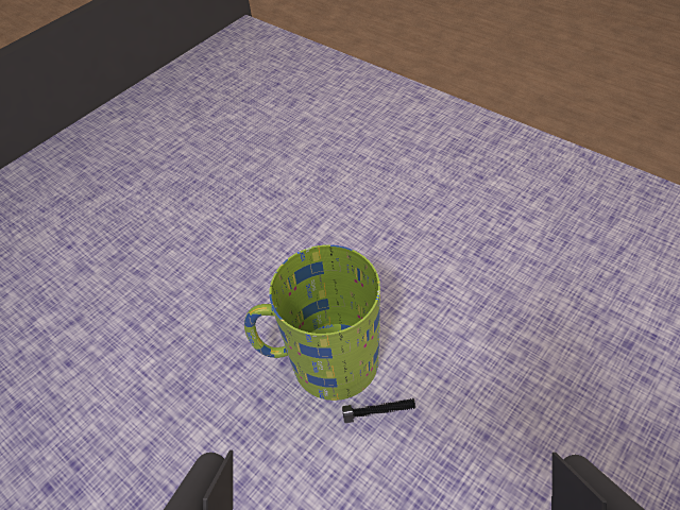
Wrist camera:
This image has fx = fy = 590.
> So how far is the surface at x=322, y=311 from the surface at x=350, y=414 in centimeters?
10.6
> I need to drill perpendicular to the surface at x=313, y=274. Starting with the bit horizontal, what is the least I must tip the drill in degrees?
1
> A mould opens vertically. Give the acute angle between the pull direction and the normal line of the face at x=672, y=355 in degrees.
0
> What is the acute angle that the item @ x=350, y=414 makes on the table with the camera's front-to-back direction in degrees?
87
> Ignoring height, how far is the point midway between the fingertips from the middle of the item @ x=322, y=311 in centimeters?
23.9
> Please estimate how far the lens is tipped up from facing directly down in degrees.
39
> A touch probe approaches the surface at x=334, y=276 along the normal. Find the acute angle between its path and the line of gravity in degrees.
88
